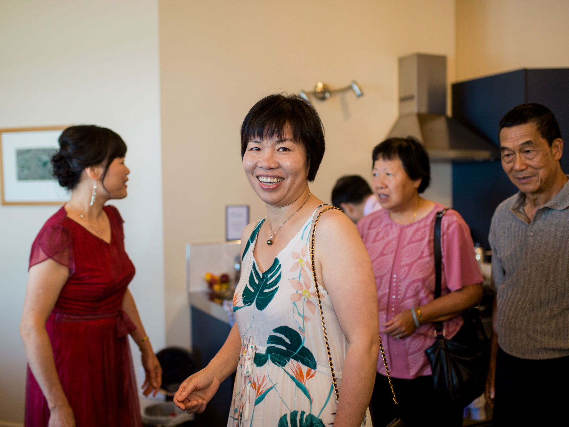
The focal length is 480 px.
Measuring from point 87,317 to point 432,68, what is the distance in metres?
3.00

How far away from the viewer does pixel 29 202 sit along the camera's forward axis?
313cm

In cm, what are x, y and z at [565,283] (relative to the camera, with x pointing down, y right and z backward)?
(24, 96, -162)

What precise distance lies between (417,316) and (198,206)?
1.72m

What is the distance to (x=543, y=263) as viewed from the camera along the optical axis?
1.68 m

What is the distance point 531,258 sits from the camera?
67.5 inches

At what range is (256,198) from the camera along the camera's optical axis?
321cm

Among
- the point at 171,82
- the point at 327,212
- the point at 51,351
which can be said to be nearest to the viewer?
the point at 327,212

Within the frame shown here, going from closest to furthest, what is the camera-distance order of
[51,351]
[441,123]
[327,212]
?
[327,212] < [51,351] < [441,123]

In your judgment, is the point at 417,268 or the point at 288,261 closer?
the point at 288,261

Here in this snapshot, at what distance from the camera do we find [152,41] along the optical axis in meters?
2.94

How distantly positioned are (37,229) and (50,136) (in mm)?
600

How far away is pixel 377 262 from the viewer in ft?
6.31

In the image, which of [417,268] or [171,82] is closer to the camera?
[417,268]

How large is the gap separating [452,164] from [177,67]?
229 cm

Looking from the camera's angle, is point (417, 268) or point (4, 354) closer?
point (417, 268)

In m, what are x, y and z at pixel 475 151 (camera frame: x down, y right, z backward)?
(-0.42, 1.31, -3.27)

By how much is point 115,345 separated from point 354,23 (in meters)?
2.75

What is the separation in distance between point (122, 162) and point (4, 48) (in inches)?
70.9

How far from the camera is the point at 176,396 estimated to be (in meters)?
1.18

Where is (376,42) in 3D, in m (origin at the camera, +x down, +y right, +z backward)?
(-1.27, 0.68, -3.57)

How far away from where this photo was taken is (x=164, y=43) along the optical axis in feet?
9.63

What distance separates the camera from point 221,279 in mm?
3100
